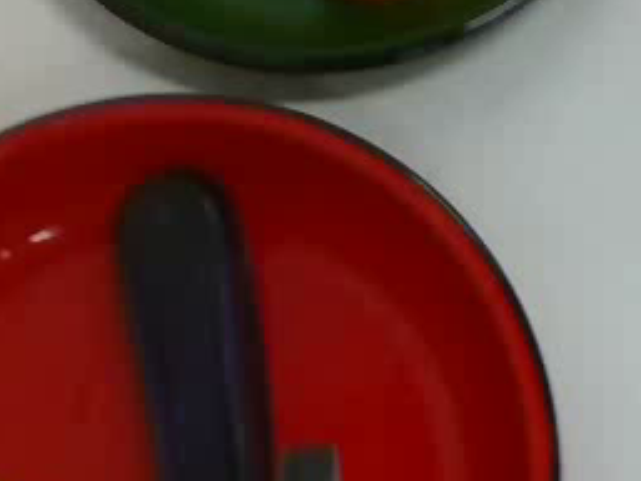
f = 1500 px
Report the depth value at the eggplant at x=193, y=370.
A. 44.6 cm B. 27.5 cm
A. 44.6 cm
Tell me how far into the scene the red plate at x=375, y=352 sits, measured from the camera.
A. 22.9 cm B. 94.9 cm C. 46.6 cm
C. 46.6 cm
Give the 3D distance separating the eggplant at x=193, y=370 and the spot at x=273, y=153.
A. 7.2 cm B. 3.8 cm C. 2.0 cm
A. 7.2 cm
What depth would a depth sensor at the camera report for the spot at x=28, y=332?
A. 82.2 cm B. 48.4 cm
B. 48.4 cm
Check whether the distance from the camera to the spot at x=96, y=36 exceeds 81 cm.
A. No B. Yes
A. No
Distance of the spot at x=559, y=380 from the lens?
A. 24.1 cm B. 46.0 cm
B. 46.0 cm
